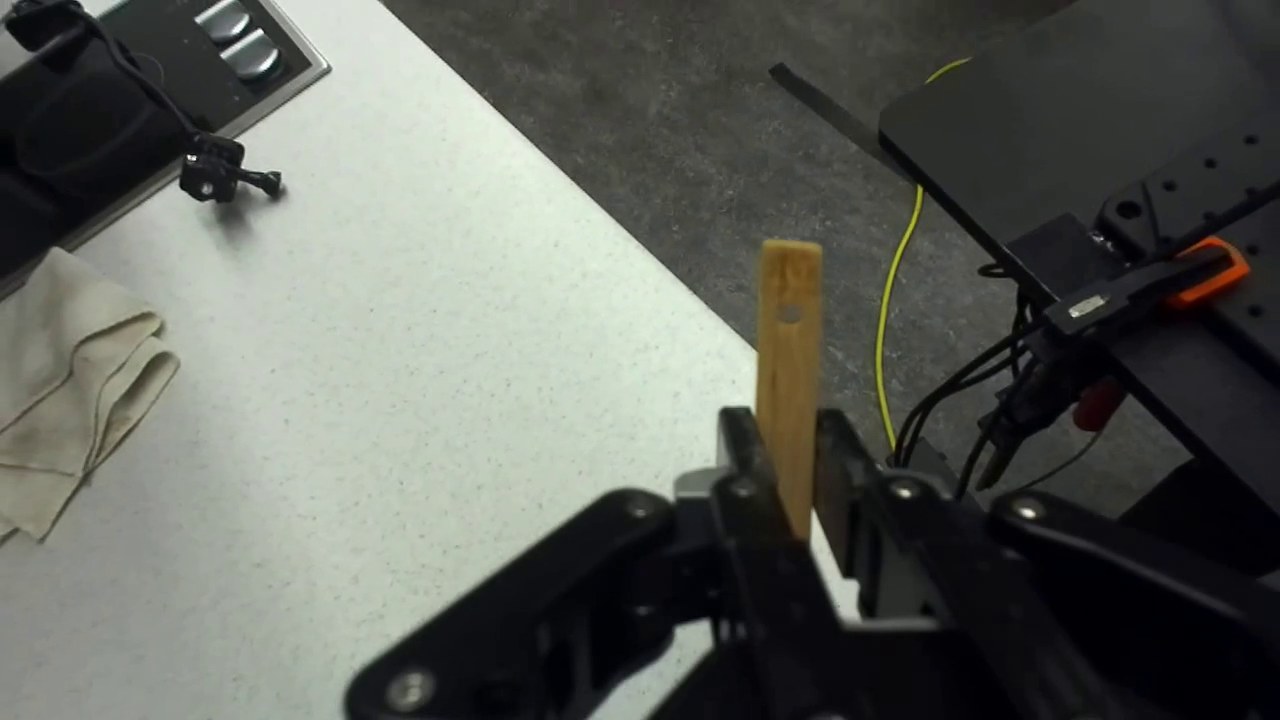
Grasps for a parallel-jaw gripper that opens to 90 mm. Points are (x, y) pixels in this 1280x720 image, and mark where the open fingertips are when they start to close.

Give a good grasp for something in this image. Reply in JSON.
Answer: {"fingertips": [[192, 217], [269, 153]]}

